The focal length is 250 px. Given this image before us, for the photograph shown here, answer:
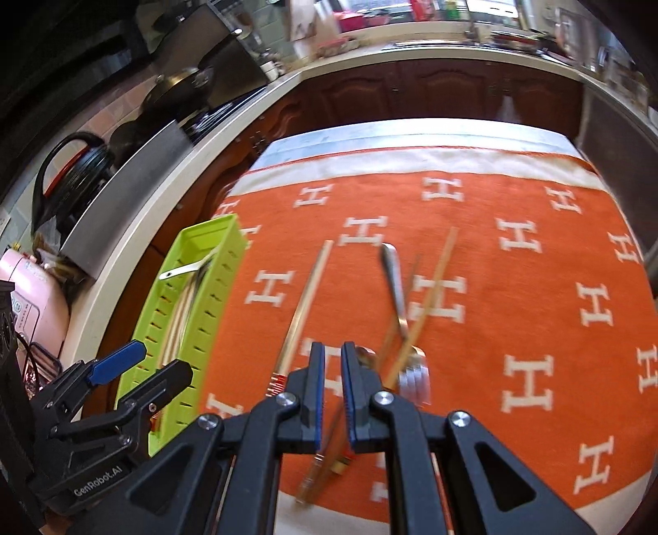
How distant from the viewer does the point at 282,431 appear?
6.8cm

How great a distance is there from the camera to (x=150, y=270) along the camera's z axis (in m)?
0.36

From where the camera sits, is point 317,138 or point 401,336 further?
point 317,138

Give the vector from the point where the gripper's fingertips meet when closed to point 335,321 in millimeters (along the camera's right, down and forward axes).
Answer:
(4, -3, 95)

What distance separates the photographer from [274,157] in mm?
467

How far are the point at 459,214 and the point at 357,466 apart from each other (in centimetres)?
26.0

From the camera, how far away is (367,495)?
0.442 ft

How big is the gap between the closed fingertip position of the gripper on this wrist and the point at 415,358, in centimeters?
8.6

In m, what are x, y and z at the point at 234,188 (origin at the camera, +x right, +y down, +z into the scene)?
(-0.186, -0.186, 0.440)

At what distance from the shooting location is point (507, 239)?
206mm

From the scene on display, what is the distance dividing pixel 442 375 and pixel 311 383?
0.417ft

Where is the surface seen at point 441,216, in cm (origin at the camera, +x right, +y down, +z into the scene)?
(12.2, -7.4, 24.9)

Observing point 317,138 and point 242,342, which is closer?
point 242,342

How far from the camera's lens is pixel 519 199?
8.85 inches

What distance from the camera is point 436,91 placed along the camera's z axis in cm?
63.3

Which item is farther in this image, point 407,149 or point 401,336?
point 407,149

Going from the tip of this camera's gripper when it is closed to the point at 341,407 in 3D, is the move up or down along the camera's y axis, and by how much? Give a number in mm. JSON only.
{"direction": "down", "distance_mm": 61}

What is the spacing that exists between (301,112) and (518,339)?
933 millimetres

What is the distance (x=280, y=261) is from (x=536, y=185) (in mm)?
347

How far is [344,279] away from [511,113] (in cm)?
92.1

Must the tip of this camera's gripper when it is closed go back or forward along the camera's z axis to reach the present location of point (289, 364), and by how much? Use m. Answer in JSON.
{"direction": "forward", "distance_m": 0.084}

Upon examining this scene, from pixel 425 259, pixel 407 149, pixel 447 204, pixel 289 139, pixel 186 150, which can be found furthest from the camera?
pixel 289 139

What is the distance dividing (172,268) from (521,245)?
43.5 cm

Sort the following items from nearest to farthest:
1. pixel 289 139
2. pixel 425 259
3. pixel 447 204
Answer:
1. pixel 425 259
2. pixel 447 204
3. pixel 289 139

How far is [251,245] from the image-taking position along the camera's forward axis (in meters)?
0.32

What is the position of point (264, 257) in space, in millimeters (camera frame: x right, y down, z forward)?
(-80, -33, 301)

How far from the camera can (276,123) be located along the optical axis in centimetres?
64.0
